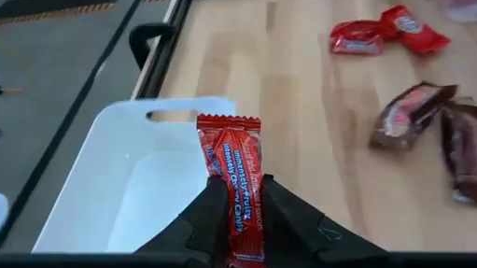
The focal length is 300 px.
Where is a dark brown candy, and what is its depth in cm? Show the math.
Pixel: (406, 116)
Edge pixels: (393, 99), (427, 127)
Size in pixels = √((427 − 393)² + (127 − 99)²) = 44 px
Physical size ≈ 3.9 cm
Depth = focal length × physical size / size in pixels = 300 × 3.9 / 44 = 26.6 cm
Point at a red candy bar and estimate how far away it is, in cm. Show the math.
Pixel: (228, 134)
Edge pixels: (228, 117), (234, 265)
Size in pixels = √((234 − 228)² + (265 − 117)²) = 148 px
Physical size ≈ 5.0 cm
Depth = focal length × physical size / size in pixels = 300 × 5.0 / 148 = 10.1 cm
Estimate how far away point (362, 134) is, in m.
0.308
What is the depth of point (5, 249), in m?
1.330
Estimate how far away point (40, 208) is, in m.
1.427
